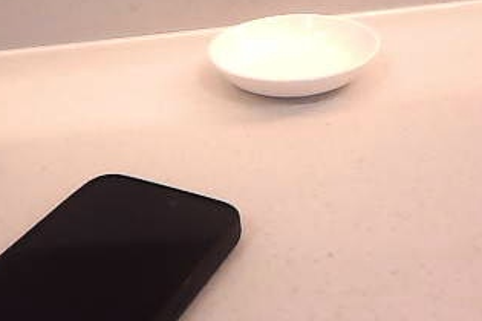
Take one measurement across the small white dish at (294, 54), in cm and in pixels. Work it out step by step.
True span ≈ 9.9 cm
Edge pixels: (207, 56), (377, 56)
Apparent span = 377 - 207 = 170 px
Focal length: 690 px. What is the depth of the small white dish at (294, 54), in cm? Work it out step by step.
Distance = focal length × true span / apparent span = 690 × 9.9 / 170 = 40.2 cm
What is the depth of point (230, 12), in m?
0.514
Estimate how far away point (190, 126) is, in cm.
39.0
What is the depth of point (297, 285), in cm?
26.6
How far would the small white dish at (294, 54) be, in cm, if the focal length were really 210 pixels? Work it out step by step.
Distance = focal length × true span / apparent span = 210 × 9.9 / 170 = 12.2 cm
